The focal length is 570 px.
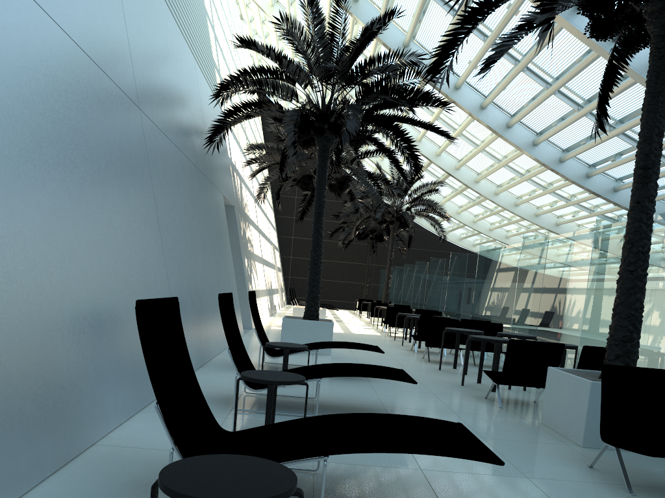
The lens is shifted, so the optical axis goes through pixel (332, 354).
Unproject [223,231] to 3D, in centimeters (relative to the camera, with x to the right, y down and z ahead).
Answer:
(-236, -266, 1228)

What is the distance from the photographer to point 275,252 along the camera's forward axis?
3093cm

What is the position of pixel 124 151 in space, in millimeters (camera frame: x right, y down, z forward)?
(-2165, -2113, 5890)

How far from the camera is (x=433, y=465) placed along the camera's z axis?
443cm

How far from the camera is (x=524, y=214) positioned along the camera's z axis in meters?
23.2

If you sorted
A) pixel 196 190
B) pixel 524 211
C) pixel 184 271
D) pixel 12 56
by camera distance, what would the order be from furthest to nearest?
1. pixel 524 211
2. pixel 196 190
3. pixel 184 271
4. pixel 12 56

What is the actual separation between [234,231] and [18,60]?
11.2 metres

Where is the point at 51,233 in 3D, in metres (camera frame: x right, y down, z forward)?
(-1.96, -0.84, 3.94)

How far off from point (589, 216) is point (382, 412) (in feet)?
58.2

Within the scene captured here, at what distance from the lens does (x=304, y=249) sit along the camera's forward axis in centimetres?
3554

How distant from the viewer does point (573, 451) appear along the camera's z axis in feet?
17.2

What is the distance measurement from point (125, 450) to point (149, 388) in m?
1.61

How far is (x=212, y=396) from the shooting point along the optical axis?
6.24 meters

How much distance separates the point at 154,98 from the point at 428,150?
17127 millimetres

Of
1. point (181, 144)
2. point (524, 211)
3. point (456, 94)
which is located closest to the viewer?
point (181, 144)

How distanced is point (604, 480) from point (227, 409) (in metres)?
3.45

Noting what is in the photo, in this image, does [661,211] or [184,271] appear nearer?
[184,271]

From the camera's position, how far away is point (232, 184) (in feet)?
49.2

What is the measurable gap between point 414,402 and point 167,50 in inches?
263

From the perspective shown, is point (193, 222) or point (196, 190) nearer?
point (193, 222)

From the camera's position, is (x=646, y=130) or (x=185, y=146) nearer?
(x=646, y=130)

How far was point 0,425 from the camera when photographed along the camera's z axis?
3.03 metres

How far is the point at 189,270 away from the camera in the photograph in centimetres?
826
